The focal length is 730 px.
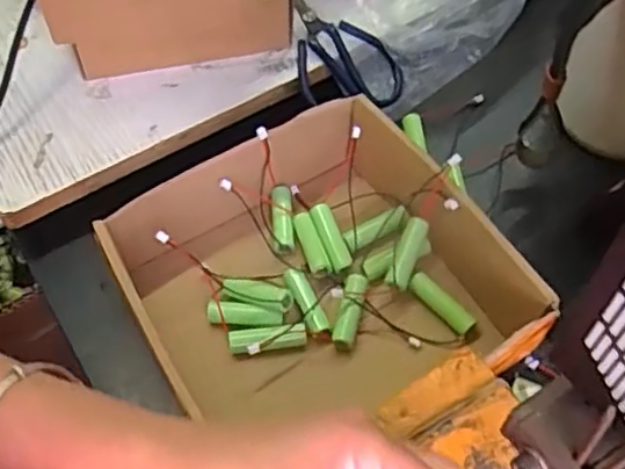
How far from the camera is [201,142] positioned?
54.6 centimetres

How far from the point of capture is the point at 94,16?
48.7 cm

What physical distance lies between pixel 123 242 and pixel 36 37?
8.62 inches

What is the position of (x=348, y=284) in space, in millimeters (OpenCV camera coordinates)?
(23, 33, 478)

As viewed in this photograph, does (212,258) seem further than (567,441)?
Yes

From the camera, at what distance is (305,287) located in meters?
0.473

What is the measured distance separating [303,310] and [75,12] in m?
0.249

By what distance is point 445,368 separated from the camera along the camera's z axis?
358mm

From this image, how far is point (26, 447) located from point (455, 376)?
196 mm

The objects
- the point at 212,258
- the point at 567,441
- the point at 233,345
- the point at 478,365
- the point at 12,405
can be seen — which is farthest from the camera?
the point at 212,258

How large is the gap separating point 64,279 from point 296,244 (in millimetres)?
163

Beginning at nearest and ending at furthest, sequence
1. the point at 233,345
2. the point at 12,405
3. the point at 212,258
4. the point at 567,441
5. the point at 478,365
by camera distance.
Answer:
the point at 567,441, the point at 12,405, the point at 478,365, the point at 233,345, the point at 212,258

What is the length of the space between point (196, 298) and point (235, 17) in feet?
0.660

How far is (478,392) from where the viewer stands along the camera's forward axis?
0.350 metres

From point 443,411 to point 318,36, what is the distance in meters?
0.331

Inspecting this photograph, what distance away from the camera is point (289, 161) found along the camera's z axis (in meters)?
0.510

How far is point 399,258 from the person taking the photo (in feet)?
1.574

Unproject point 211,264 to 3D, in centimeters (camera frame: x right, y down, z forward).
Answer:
(-7.0, 2.1, 50.6)

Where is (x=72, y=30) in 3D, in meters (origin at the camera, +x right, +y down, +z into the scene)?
(-0.165, -0.140, 0.497)

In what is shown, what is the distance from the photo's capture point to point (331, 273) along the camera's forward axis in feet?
1.604

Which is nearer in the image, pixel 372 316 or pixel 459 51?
pixel 372 316

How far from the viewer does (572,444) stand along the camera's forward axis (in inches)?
9.55

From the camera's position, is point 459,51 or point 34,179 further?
point 459,51
